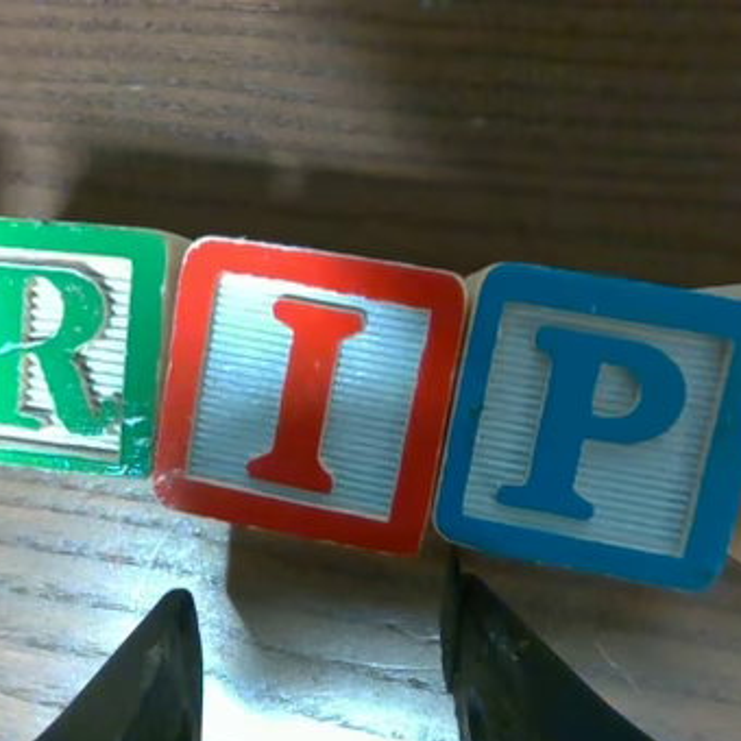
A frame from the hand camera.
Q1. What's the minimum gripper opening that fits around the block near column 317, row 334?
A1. 3.0 cm.

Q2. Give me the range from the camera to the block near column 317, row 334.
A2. 7.4 cm.

